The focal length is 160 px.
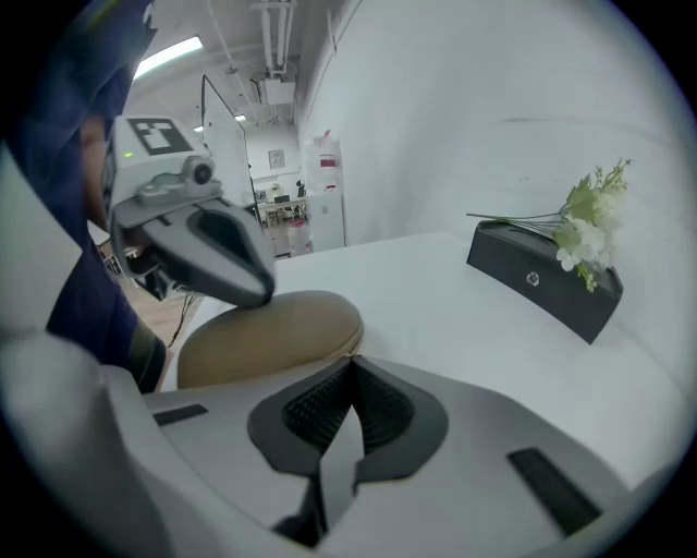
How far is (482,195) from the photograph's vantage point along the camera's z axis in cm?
31.6

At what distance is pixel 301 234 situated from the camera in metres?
1.97

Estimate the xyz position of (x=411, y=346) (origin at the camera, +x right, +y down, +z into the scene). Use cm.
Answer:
(5.8, 6.8, 14.9)

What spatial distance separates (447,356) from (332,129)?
1.82 metres

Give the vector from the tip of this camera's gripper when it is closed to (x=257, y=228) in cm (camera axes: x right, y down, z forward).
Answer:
(-7.3, -9.5, 2.0)

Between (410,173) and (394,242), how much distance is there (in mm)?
363

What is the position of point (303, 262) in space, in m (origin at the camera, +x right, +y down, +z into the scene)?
(-0.102, -0.031, 0.338)

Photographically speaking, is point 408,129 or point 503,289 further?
point 408,129

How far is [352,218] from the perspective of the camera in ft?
4.18

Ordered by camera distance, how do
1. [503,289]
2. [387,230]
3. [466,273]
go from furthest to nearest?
[387,230] > [466,273] > [503,289]

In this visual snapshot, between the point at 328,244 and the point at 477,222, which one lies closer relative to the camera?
the point at 477,222

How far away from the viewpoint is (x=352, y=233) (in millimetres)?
1350

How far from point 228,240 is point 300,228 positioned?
1995mm

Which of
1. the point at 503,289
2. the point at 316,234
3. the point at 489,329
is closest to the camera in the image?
the point at 489,329

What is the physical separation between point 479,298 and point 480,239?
113 millimetres

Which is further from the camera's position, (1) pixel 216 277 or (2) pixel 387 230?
(2) pixel 387 230

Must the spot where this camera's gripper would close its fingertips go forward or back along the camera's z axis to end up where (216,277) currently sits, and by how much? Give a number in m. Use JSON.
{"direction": "back", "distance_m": 0.026}

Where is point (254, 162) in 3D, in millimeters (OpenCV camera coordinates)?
(-2719, -3180, 3669)

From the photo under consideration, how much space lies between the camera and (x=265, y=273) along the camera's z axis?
103 millimetres

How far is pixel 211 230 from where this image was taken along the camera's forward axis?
4.35 inches

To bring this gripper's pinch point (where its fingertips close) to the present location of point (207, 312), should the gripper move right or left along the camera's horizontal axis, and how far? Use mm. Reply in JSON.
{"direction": "left", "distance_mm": 214}

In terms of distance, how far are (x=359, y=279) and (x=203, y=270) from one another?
0.21m

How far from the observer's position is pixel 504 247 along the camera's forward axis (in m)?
0.20

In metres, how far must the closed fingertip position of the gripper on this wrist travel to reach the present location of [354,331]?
0.03

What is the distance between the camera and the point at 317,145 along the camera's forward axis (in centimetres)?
109.7

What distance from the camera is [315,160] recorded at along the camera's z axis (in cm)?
116.0

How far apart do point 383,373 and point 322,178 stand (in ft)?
4.81
